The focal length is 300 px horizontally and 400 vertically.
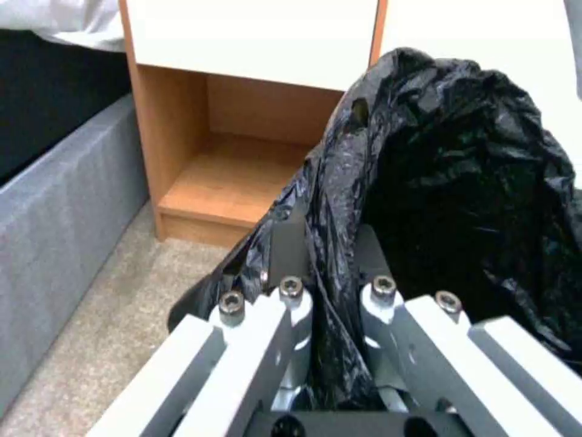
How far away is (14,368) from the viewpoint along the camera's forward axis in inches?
15.04

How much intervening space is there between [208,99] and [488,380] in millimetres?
828

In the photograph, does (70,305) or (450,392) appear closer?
(450,392)

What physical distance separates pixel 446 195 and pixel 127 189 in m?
0.61

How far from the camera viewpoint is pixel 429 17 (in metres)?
0.41

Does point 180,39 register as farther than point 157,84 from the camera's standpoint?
No

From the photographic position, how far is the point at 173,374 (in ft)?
0.23

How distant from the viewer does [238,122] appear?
2.713ft

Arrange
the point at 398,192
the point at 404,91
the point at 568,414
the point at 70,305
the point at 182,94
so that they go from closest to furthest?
the point at 568,414 → the point at 404,91 → the point at 398,192 → the point at 70,305 → the point at 182,94

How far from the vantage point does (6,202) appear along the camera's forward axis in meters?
0.38

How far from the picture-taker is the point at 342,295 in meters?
0.10

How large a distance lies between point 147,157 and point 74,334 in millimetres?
249

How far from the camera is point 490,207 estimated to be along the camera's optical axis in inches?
7.29

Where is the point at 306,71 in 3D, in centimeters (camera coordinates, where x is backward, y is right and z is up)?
(-44.5, 2.4, 16.5)

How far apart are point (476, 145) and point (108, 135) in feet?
1.92

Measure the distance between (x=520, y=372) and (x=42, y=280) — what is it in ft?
1.76

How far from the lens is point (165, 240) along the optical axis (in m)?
0.63

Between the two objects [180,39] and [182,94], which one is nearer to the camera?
[180,39]

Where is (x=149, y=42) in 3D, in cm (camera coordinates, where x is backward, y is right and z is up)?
(-45.1, -21.7, 20.2)

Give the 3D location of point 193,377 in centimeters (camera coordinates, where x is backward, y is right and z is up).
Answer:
(-7.5, -2.5, -3.0)

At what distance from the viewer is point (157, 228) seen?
616 millimetres

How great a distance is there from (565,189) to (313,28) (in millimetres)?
337

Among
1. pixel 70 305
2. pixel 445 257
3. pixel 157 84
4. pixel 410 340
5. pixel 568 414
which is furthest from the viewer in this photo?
pixel 157 84
